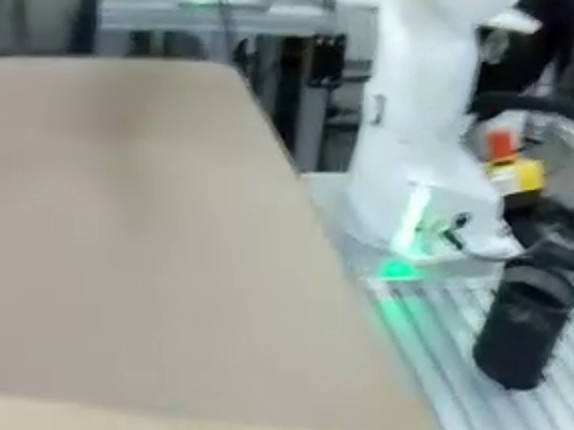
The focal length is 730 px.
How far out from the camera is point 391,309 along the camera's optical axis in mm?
753

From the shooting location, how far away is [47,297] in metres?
0.442

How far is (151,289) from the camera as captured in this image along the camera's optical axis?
1.532 ft

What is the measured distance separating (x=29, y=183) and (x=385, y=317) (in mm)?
380

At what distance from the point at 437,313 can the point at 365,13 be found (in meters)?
1.225

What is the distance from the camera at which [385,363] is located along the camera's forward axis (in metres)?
0.447

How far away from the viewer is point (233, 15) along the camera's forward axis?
1727 mm

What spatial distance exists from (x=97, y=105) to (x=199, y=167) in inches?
6.38

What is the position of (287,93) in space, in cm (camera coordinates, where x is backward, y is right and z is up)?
(-215.9, 0.7, 36.5)

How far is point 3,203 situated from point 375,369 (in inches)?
12.04

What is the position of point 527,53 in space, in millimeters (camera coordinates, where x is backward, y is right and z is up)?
(-1910, 669, 453)

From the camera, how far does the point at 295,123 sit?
2.158 m

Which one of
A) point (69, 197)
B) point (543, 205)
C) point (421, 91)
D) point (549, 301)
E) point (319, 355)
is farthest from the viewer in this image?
point (543, 205)

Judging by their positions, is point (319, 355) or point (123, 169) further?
point (123, 169)

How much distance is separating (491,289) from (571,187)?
0.294 meters

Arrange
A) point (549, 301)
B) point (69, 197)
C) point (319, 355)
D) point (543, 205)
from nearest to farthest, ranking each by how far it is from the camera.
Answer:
point (319, 355)
point (69, 197)
point (549, 301)
point (543, 205)

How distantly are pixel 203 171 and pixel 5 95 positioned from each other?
24.9 cm

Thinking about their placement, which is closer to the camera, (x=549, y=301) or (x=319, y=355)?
(x=319, y=355)

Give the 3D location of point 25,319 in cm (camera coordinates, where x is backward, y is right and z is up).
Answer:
(-41.8, -15.9, -6.2)

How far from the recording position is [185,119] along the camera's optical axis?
713 millimetres

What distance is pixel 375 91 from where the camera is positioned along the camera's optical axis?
79.1 centimetres

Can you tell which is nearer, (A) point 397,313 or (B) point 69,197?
(B) point 69,197

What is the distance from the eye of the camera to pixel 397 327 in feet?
2.387
